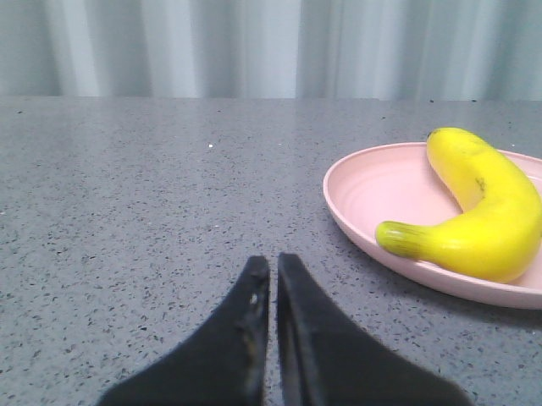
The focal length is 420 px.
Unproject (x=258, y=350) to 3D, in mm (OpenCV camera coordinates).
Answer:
(-2, 26, 67)

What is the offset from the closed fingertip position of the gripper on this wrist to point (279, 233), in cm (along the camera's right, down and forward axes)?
(0.5, -0.1, 17.0)

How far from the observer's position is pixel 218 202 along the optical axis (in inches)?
12.79

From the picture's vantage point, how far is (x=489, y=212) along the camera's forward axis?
225mm

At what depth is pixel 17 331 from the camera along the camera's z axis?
0.20 meters

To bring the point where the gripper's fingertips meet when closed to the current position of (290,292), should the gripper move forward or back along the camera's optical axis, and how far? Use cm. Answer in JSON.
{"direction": "back", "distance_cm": 2.7}

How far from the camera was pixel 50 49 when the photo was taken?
62.1 centimetres

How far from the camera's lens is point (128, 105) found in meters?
0.58

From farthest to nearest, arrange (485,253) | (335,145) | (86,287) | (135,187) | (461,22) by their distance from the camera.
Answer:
(461,22)
(335,145)
(135,187)
(86,287)
(485,253)

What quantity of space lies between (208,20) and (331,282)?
474 mm

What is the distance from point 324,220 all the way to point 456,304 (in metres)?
0.10

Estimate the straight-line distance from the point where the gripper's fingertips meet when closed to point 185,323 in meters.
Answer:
0.11

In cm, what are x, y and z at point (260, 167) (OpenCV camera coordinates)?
(-1.1, -1.8, 39.1)

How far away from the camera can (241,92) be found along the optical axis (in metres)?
0.66

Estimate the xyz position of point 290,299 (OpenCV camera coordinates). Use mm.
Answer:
(4, 23, 86)

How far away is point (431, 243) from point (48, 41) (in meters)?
0.62

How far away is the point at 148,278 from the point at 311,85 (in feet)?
1.53

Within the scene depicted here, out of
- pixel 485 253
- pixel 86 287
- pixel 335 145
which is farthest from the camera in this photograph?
pixel 335 145

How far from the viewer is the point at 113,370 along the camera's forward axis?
0.599 ft

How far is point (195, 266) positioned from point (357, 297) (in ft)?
0.32

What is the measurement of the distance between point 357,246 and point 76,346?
0.555ft

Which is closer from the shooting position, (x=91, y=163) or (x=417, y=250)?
(x=417, y=250)

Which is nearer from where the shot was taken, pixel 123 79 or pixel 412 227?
pixel 412 227

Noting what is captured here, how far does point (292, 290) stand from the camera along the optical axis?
0.293 ft

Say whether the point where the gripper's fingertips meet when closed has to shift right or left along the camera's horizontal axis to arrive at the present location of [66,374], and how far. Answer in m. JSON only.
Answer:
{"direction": "left", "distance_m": 0.088}

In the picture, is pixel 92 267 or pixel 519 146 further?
pixel 519 146

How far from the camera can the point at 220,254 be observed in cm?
26.2
